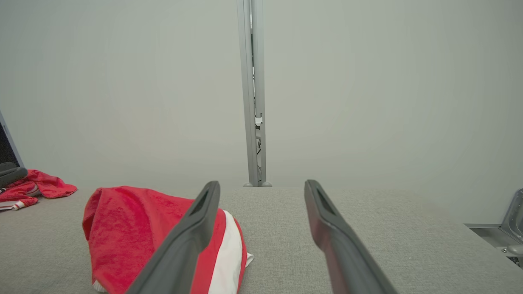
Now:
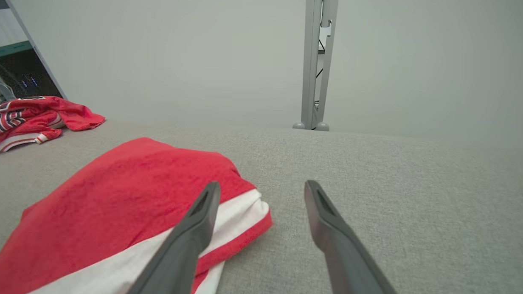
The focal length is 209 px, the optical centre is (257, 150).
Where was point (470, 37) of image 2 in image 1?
[350, 120]
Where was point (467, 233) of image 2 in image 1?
hidden
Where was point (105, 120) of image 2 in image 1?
[76, 189]
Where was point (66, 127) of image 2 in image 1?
[41, 195]
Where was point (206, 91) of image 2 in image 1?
[169, 162]
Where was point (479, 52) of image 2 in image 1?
[358, 128]
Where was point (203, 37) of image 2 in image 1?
[169, 121]
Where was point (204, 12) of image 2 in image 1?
[170, 104]
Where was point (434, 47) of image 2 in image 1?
[330, 126]
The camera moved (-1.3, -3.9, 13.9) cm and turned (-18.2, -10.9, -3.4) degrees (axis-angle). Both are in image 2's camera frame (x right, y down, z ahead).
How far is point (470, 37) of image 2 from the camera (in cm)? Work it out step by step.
In image 1: (350, 120)
Lens distortion: too large to triangulate
Depth ≈ 41.0 cm
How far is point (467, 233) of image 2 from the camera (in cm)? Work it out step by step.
In image 1: hidden, so can't triangulate
Depth ≈ 17.9 cm
